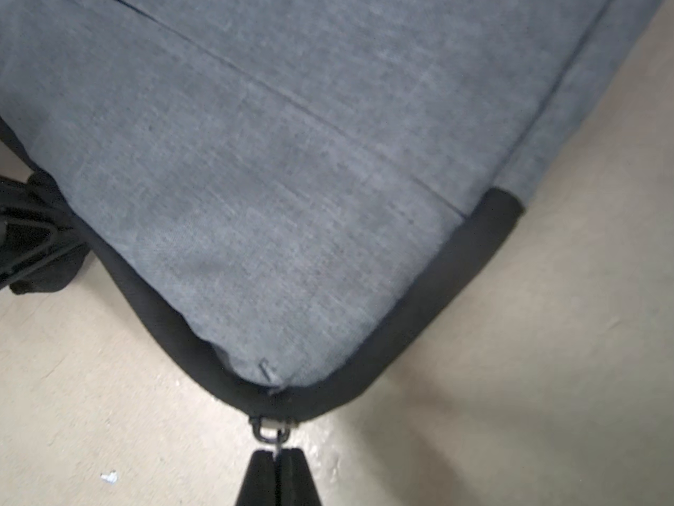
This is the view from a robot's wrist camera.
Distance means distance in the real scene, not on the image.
* **straight-line distance the spot at pixel (51, 17) to the spot at pixel (377, 197):** 16.6 cm
* **dist the spot at pixel (634, 189) to the spot at pixel (612, 456):** 7.1 cm
* **distant one of the spot at pixel (130, 385), the spot at pixel (612, 456):** the spot at pixel (130, 385)
* **range the spot at pixel (1, 483) to the spot at pixel (187, 38):** 22.7 cm
* **depth reading for the spot at pixel (377, 197):** 9.6 cm
* **depth reading for the spot at pixel (634, 189):** 11.9 cm
